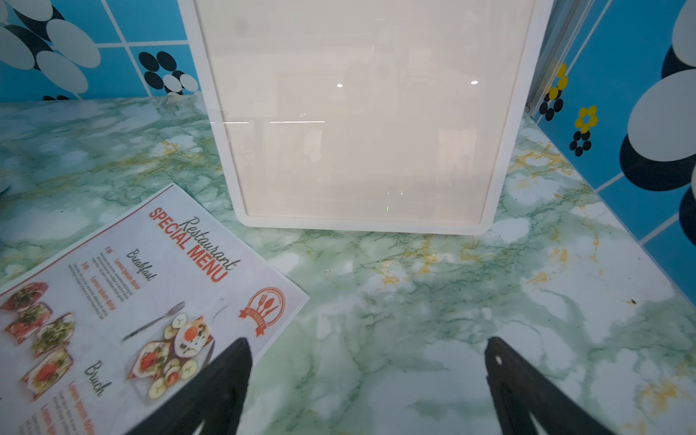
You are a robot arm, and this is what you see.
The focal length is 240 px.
Input: Fingertips to the menu near [121, 316], what's the distance? Give it in centimeters.
Output: 19cm.
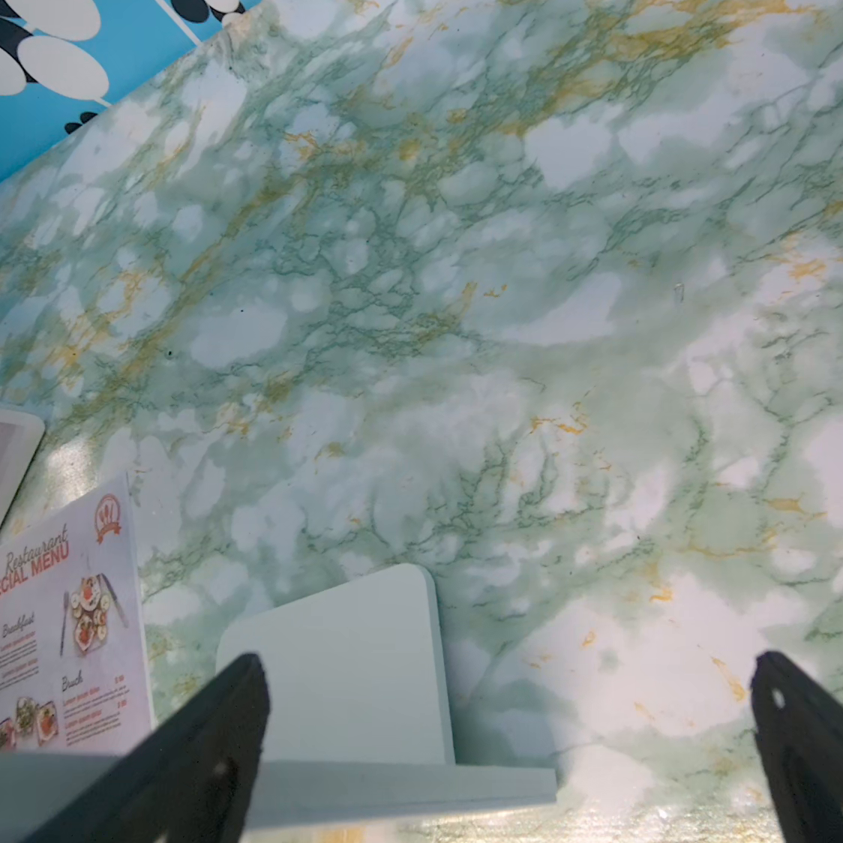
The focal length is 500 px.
Input: Fingertips to the menu near [55, 650], what's the distance? Give it in centimeters.
Output: 41cm.
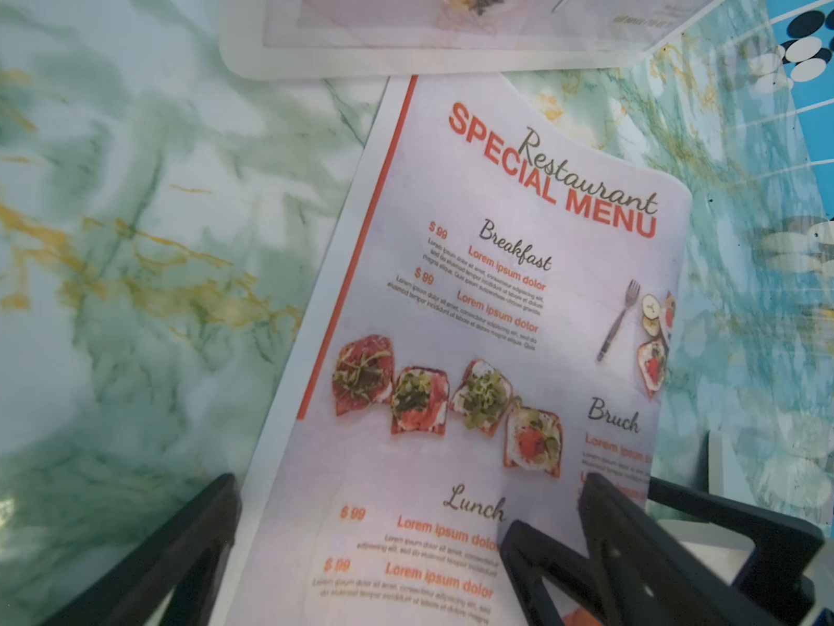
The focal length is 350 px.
Input: Fingertips to the menu near [474, 379], what's the distance? Give it in centimeters.
Output: 6cm.
